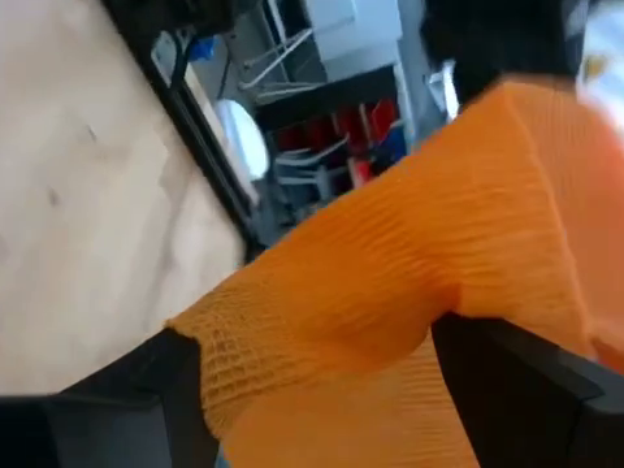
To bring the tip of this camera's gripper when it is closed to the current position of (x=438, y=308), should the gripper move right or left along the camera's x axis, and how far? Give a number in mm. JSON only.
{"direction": "right", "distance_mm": 22}

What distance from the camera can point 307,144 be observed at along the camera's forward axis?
4.070m

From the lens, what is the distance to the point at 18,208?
27.7 centimetres

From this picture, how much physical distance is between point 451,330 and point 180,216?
460 millimetres

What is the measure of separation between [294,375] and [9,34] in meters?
0.363

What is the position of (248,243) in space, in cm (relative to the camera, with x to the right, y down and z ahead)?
(-10.9, 1.7, 72.5)

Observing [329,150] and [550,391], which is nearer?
[550,391]

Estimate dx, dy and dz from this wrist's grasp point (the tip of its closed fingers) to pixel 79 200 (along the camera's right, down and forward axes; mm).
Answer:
(-199, -46, 231)

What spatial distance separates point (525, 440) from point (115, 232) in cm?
37.6

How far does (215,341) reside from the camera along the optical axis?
0.080 metres

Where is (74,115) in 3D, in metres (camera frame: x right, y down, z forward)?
(-0.208, -0.104, 0.361)

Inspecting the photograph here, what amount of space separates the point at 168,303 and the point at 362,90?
4.204m

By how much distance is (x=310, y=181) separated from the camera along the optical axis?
3.753m

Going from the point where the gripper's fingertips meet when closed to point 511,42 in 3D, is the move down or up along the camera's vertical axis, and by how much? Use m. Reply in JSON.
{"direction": "up", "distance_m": 0.098}

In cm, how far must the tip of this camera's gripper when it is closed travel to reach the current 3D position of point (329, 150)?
389.6

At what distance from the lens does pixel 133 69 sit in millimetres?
483

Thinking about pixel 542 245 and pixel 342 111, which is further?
pixel 342 111

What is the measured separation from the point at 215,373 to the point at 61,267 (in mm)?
277

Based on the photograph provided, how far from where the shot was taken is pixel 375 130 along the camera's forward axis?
14.287 ft

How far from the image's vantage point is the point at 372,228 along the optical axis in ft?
0.306

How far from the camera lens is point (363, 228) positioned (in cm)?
9.4

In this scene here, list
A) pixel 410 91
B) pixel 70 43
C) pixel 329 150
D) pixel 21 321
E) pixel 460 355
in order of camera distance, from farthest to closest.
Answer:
pixel 410 91, pixel 329 150, pixel 70 43, pixel 21 321, pixel 460 355

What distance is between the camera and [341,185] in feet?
13.421

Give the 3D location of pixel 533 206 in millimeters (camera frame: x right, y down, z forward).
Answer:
(48, -6, 92)

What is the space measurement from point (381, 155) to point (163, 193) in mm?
4170

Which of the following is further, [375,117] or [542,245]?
[375,117]

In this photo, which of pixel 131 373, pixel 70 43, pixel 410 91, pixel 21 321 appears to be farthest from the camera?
pixel 410 91
